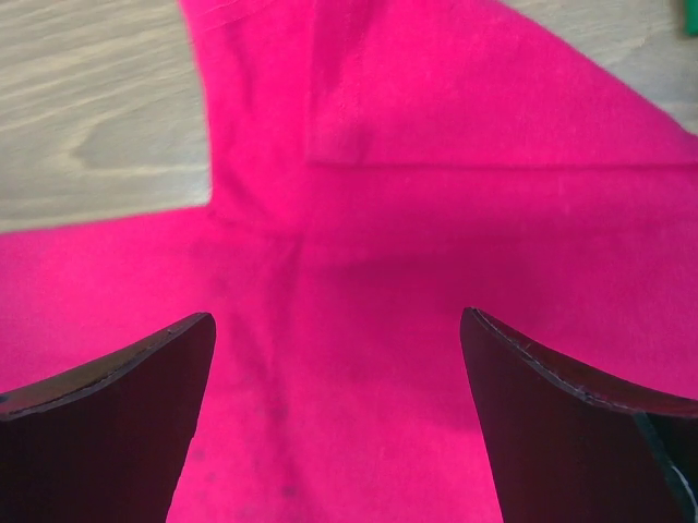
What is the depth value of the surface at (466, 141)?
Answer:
17.6cm
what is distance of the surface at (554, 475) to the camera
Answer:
8.2cm
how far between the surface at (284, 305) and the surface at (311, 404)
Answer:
5.4cm
